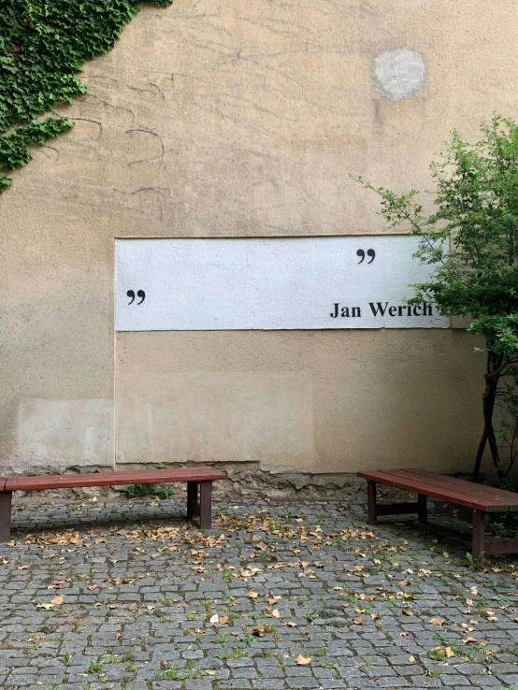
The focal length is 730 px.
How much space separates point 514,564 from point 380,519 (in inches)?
62.5

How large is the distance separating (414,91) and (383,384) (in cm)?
297

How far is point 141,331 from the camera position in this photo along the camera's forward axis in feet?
23.9

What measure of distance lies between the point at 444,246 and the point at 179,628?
15.3ft

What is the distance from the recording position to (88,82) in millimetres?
7340

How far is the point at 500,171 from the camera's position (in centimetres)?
603

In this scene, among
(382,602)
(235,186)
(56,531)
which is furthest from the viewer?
(235,186)

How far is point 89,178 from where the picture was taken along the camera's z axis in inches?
288

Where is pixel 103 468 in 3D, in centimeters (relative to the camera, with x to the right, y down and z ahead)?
(-154, 122, 723)

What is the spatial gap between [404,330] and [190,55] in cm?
350

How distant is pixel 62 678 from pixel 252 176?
5.13 m

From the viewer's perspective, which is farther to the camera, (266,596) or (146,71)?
(146,71)

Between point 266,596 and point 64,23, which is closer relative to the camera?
point 266,596

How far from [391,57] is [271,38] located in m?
1.22

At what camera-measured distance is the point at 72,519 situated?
6.60 m

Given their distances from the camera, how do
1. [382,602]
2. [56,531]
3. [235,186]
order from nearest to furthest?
[382,602]
[56,531]
[235,186]

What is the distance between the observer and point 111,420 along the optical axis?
723 cm

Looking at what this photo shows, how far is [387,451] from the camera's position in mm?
7312

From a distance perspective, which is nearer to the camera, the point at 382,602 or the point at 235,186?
the point at 382,602

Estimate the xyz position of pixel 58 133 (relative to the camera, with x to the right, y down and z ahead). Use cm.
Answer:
(-199, -211, 729)

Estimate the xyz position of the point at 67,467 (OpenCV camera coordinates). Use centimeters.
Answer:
(-188, 120, 721)

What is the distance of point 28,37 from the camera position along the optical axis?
7.14m

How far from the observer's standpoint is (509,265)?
5.92 meters
